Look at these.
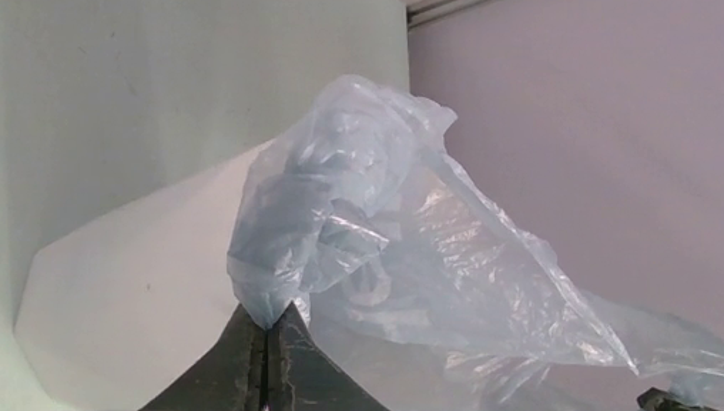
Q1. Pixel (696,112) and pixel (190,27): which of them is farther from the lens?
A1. pixel (696,112)

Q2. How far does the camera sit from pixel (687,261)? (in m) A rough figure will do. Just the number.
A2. 0.81

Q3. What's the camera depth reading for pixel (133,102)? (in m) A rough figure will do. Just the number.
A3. 0.54

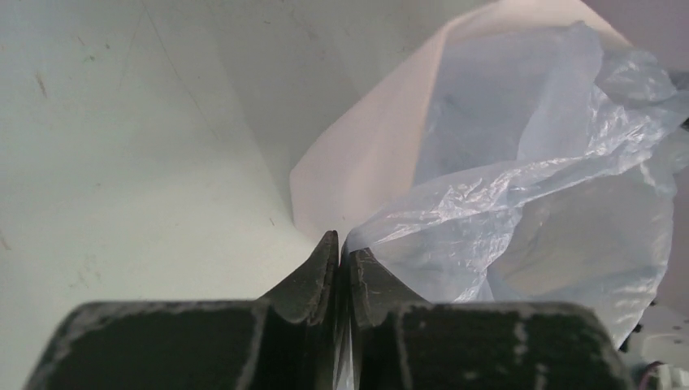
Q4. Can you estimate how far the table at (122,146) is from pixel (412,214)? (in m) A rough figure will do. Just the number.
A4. 0.33

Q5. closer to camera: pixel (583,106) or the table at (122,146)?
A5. pixel (583,106)

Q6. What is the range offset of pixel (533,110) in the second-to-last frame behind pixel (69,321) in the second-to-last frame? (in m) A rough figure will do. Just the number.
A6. 0.54

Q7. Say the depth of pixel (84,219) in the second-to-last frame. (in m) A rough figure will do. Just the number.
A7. 0.49

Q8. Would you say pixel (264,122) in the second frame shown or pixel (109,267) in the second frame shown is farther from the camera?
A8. pixel (264,122) in the second frame shown

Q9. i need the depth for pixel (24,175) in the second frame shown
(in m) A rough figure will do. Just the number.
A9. 0.31

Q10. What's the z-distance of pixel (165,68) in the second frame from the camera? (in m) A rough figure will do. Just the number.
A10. 0.36

